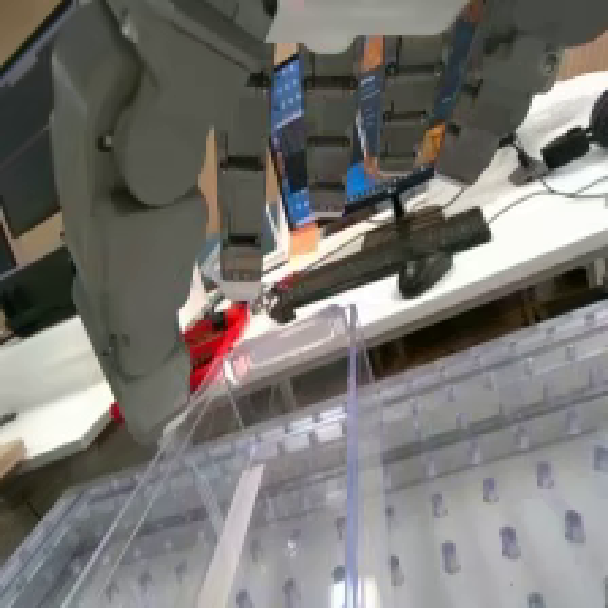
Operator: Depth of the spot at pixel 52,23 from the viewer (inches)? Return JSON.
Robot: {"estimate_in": 37.2}
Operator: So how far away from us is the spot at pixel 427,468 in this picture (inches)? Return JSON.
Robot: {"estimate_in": 8.4}
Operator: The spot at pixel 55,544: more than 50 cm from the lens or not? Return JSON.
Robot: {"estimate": false}
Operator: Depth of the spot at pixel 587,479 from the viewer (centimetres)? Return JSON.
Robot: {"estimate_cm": 16.9}
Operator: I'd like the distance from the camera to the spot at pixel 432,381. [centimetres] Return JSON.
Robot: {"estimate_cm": 27.0}
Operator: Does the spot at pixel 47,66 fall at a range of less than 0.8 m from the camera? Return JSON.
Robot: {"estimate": false}
